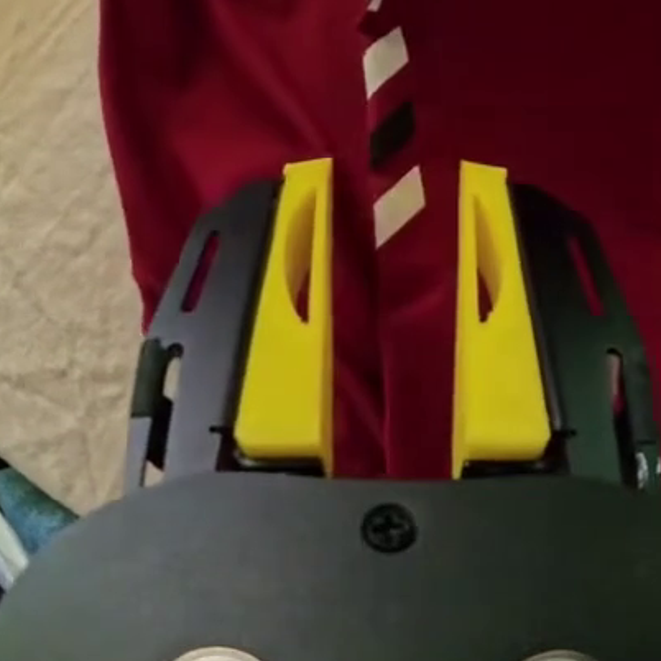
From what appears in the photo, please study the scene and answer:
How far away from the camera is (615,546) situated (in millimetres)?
51

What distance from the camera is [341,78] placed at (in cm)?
18.4

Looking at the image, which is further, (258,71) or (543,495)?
(258,71)

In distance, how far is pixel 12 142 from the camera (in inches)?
8.70

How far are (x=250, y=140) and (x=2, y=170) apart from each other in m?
0.160

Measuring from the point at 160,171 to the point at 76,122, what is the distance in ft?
0.247

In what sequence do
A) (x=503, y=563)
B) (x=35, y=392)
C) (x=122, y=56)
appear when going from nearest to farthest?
(x=503, y=563), (x=122, y=56), (x=35, y=392)

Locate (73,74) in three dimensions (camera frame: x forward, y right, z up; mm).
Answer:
(209, -148, 126)

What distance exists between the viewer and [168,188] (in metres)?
0.191

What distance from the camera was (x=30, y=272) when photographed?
228 mm

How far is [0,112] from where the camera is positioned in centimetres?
22.0

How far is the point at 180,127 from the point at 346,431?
15.2cm

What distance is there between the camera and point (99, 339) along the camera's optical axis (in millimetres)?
226

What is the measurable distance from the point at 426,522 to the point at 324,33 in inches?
7.92

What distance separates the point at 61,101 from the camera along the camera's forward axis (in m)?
0.212

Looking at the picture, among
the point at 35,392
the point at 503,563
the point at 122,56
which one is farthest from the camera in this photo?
the point at 35,392

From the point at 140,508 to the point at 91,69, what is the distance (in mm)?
238

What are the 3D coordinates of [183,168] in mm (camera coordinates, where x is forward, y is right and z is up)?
(193, -67, 68)

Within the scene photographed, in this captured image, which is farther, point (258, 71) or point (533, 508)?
point (258, 71)

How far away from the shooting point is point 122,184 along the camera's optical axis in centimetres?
18.3

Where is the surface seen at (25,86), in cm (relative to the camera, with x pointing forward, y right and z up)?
(21.5, -18.6, 12.4)

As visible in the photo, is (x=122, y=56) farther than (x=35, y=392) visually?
No

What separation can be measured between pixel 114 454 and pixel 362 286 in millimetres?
159
